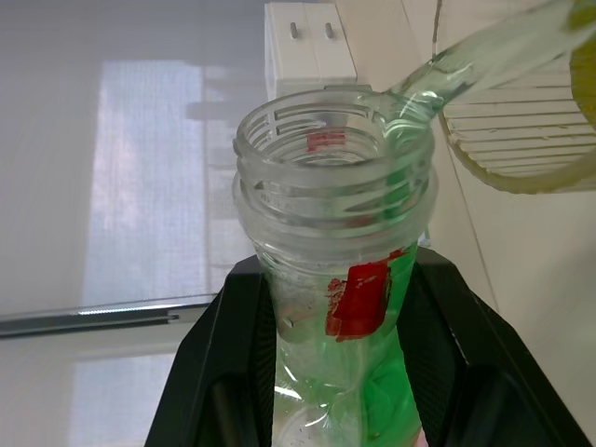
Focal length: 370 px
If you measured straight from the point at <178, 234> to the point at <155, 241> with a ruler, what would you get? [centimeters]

Around 4.9 cm, point to point.

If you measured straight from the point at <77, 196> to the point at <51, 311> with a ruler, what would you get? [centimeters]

Around 25.1 cm, point to point.

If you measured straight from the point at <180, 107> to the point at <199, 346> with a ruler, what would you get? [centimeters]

Around 94.6 cm, point to point.

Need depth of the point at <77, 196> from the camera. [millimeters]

About 811 mm.

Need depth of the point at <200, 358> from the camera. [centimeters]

It's roughly 6.0 cm from the lens.

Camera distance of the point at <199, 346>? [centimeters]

6.2 cm or so.

